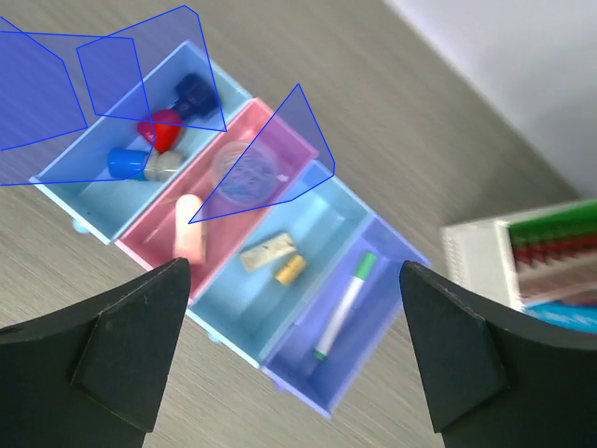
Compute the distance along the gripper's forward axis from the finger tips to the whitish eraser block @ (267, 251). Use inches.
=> I'd say 5 inches.
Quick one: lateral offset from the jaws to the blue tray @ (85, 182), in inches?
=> Something like 8 inches to the left.
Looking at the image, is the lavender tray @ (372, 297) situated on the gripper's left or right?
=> Should be right.
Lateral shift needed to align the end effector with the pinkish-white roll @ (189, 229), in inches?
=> 4 inches to the left.
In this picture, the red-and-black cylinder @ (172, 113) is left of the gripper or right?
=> Looks like left.
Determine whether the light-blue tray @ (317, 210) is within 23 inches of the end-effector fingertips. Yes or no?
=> yes
